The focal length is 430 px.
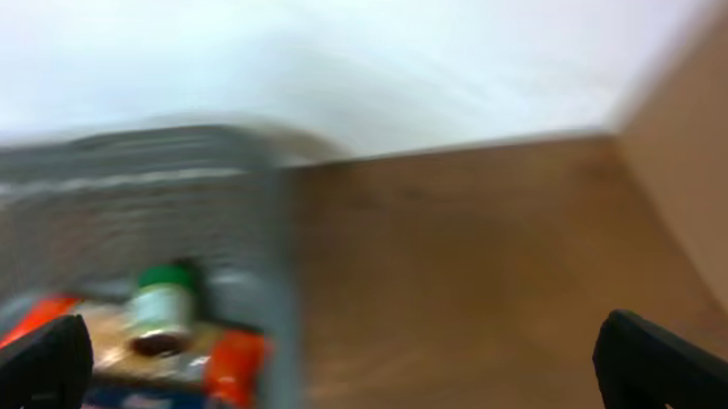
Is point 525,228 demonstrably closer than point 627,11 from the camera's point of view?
No

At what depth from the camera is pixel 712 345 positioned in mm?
591

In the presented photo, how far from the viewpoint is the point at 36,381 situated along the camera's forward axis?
7.4 cm

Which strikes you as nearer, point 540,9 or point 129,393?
point 129,393

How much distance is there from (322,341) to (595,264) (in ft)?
1.36

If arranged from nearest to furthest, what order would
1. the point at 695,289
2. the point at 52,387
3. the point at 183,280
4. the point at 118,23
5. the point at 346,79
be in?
the point at 52,387 < the point at 118,23 < the point at 183,280 < the point at 346,79 < the point at 695,289

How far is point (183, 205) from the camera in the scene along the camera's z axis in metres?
0.58

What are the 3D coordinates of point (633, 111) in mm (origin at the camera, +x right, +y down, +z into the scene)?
(445, -154, 720)

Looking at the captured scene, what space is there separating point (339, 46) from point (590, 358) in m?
0.51

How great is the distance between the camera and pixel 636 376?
0.09 m

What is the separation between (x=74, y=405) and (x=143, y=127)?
554 millimetres

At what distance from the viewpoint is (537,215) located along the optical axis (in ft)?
2.25

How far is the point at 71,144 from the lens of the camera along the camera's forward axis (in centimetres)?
55.9

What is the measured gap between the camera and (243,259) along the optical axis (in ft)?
1.87

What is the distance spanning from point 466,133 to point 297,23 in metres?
0.36

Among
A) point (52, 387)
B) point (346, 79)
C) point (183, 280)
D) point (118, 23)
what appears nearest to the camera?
point (52, 387)

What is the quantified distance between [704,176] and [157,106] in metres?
0.76

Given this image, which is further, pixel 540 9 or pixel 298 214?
pixel 298 214

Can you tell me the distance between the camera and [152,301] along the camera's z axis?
482mm

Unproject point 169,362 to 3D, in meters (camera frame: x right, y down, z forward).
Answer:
(-0.221, 0.179, 0.476)

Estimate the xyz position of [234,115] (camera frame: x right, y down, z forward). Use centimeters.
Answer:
(-18.1, -12.4, 58.3)

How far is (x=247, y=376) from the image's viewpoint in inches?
19.24

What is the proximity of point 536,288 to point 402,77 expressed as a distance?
352 millimetres
